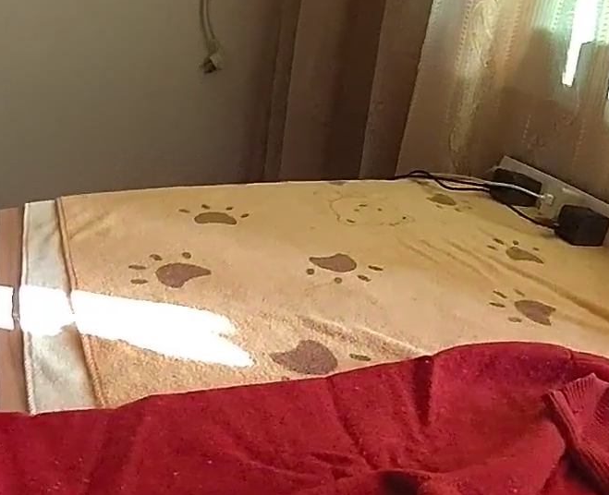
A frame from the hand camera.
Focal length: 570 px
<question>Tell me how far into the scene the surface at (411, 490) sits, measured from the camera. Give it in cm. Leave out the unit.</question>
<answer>24.4</answer>
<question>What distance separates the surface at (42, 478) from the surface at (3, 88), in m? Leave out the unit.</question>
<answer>1.064</answer>
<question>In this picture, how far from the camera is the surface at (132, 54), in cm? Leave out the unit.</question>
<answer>114.4</answer>
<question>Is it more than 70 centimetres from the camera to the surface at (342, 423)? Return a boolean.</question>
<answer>False</answer>
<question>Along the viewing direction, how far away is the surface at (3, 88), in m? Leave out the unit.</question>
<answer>1.060</answer>
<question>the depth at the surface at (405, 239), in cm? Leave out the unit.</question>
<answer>61.4</answer>
